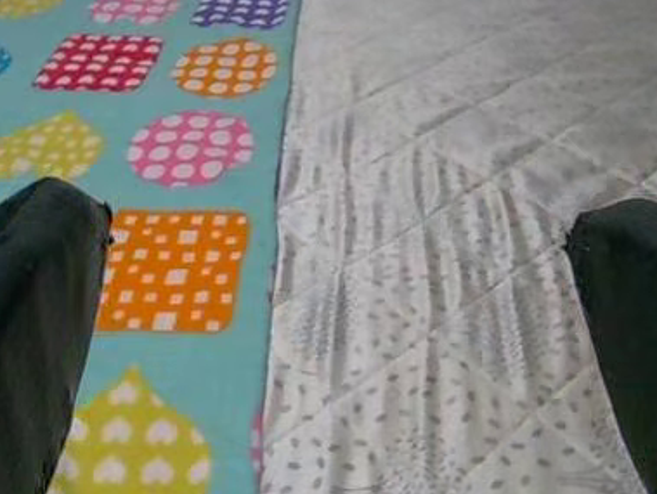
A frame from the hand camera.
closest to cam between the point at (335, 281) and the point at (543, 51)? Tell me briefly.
The point at (335, 281).
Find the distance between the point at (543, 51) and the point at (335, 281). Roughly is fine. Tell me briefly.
Looks like 46 cm.
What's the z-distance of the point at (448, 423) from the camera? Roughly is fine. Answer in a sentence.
The depth is 49 cm.
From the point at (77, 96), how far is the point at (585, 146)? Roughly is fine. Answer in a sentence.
I'd say 55 cm.
